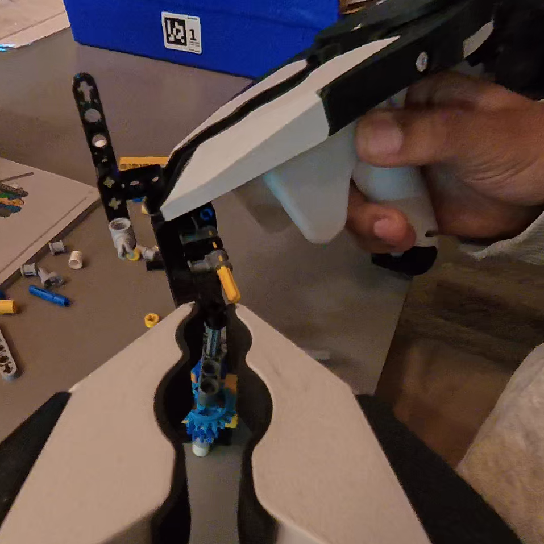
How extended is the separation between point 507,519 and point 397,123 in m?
0.14

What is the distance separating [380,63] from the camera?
0.554 ft

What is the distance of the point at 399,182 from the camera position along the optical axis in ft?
0.73

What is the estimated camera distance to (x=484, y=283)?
135.8 cm

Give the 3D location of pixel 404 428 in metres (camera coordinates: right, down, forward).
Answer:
(0.025, 0.030, 0.087)

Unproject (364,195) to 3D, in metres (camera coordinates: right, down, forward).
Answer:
(0.041, -0.033, 0.229)

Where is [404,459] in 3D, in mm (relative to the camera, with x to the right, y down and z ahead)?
(23, 33, 79)

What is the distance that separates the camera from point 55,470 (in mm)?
69

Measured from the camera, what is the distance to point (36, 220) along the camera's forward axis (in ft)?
0.92

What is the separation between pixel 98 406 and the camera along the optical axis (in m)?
0.09

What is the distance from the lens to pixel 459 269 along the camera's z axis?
1.39 metres

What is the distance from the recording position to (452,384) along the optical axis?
0.758 feet

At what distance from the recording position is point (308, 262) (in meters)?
0.28
